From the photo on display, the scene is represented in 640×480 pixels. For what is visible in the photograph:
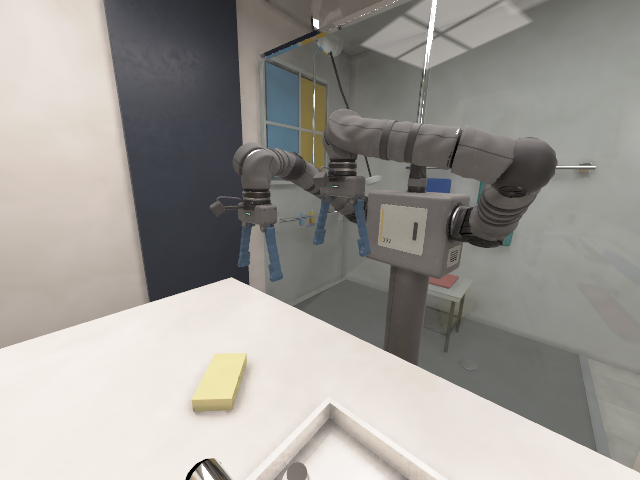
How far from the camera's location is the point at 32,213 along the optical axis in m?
1.277

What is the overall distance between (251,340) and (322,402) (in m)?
0.326

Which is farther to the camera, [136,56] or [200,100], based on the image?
[200,100]

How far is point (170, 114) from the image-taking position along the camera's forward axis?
63.80 inches

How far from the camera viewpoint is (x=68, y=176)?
4.432 ft

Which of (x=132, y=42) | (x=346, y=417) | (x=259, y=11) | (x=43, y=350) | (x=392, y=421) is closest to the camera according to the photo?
(x=346, y=417)

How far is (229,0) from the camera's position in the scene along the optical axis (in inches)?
69.71

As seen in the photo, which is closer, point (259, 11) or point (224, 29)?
point (224, 29)

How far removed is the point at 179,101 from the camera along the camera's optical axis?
1.646 meters

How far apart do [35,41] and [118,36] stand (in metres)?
0.344

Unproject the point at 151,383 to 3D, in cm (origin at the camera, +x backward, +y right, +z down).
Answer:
(-59.9, -39.0, 33.2)

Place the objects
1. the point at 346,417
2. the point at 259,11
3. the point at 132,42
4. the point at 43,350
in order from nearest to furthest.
the point at 346,417 → the point at 43,350 → the point at 132,42 → the point at 259,11

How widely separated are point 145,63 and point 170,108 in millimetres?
241

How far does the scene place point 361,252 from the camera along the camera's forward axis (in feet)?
1.856

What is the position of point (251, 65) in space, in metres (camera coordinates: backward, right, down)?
(-2.017, -0.534, -1.359)

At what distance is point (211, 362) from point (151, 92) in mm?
1644

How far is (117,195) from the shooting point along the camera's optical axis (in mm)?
1521

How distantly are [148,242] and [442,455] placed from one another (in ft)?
5.935

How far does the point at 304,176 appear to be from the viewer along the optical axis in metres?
0.923

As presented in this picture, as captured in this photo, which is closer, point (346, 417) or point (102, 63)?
point (346, 417)

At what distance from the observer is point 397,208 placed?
0.916 metres

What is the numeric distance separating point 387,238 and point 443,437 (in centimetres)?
60.8

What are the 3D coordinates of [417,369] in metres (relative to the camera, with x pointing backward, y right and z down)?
(-0.662, 0.249, 0.331)
